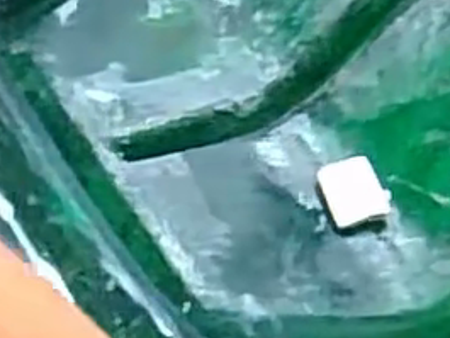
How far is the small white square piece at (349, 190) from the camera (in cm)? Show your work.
Endpoints: (344, 159), (364, 228)
True size ≈ 4.0 cm
Size in pixels = √((364 − 344)² + (228 − 159)²) = 72 px
Focal length ≈ 1060 px
Distance from the camera = focal length × true size / size in pixels = 1060 × 4.0 / 72 = 58.9 cm
